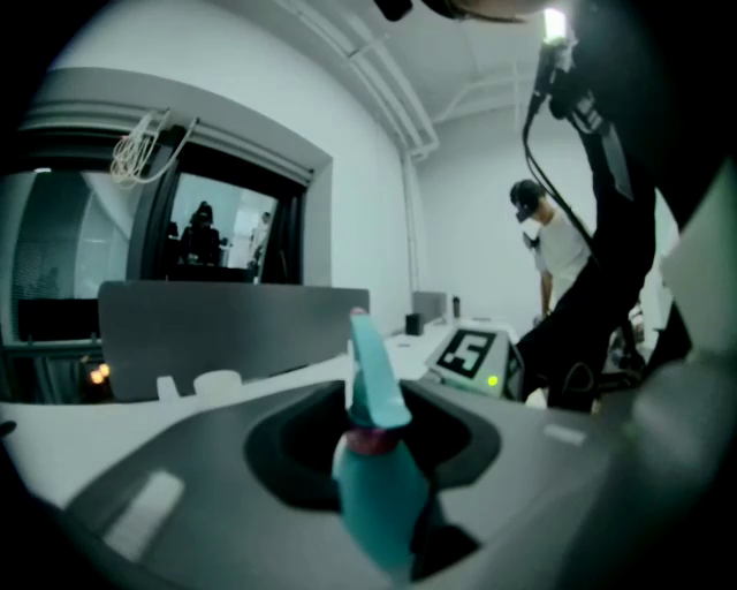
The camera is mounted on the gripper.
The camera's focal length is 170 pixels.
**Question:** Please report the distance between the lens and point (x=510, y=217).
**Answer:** About 138.6 centimeters.

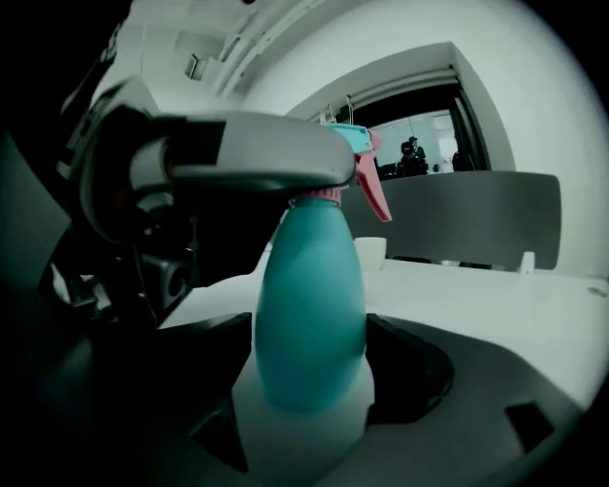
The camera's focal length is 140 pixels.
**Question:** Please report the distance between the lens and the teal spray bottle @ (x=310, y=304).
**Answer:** About 6.6 centimeters.

